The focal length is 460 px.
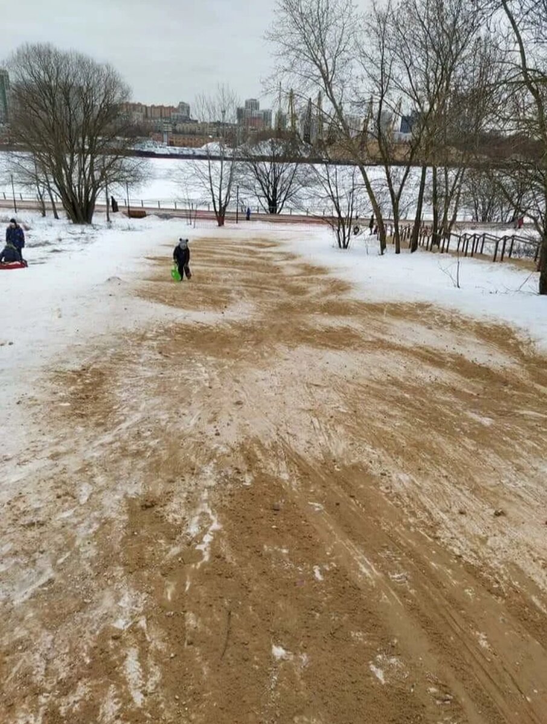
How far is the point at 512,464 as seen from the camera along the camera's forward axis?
4.62 meters

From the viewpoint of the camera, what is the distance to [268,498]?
4.04 m

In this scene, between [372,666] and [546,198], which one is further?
[546,198]

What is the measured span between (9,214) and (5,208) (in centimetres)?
749

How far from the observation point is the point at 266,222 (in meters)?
42.3

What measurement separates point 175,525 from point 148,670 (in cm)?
114

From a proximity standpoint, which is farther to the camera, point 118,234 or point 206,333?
point 118,234

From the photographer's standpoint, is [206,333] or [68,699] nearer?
[68,699]

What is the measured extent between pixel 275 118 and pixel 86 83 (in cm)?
1380

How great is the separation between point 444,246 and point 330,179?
6.67 meters

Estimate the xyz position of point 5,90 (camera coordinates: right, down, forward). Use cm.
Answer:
(-1803, -1827, 3106)

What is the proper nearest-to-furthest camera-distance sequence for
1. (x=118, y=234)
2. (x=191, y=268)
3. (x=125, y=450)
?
1. (x=125, y=450)
2. (x=191, y=268)
3. (x=118, y=234)

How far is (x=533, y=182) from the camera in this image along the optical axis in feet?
34.1

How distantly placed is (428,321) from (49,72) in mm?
30077

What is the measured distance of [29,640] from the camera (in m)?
2.68

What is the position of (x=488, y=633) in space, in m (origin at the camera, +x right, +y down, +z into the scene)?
(1.32, 1.67, 2.84)

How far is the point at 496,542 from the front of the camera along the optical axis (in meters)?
3.57

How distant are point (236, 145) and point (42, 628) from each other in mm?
45081

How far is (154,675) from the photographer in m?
2.55

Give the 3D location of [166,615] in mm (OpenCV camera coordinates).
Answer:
(-671, 1585, 2895)

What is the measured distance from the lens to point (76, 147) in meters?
30.3

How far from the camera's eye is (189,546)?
344 cm

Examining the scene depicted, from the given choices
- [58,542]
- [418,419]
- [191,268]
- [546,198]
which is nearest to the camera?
[58,542]
